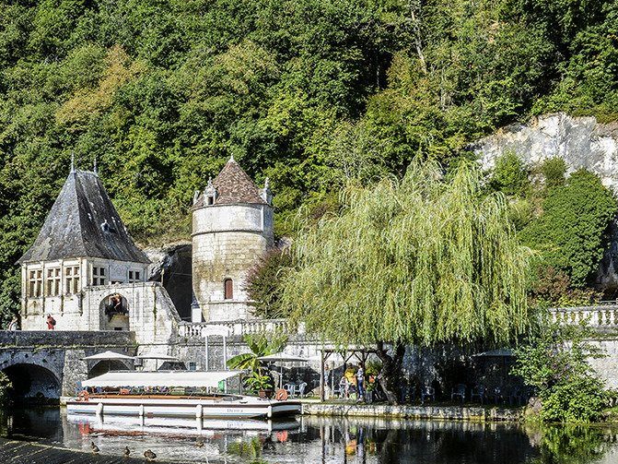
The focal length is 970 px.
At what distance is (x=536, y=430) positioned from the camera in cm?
2621

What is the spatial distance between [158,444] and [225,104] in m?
34.3

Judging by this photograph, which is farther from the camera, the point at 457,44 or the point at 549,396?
the point at 457,44

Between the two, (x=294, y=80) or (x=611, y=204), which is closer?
(x=611, y=204)

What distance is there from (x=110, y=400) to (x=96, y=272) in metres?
13.7

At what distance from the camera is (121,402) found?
33767 millimetres

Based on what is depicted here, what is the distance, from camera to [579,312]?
30.1 meters

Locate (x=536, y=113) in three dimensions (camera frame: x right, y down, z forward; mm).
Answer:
(11163, -5784, 47892)

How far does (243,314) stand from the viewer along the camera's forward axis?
46.1 meters

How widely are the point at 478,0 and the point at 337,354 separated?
105 ft

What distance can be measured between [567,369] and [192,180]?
31.7 meters

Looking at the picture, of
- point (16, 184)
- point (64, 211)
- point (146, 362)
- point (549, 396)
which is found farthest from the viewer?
point (16, 184)

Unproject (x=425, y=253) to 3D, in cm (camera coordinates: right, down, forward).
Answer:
(334, 61, 2780)

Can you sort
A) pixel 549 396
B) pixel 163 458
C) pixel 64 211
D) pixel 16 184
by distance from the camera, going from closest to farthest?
pixel 163 458 < pixel 549 396 < pixel 64 211 < pixel 16 184

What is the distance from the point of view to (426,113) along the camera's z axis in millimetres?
51179

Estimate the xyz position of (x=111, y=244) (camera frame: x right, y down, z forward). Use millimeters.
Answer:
(-9857, 645, 48592)

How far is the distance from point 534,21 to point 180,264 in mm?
22925

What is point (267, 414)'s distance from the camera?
2974cm

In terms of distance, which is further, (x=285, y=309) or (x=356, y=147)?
(x=356, y=147)

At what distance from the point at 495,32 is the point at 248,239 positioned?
20.0m

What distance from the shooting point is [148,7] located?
249ft

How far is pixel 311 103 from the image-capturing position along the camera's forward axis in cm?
5666

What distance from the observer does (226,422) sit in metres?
30.0
